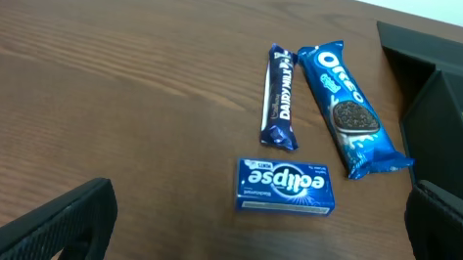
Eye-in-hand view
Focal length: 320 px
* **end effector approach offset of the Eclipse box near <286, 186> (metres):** 0.116
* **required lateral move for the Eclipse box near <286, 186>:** right
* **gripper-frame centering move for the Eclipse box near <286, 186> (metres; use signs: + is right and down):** 0.022, 0.107
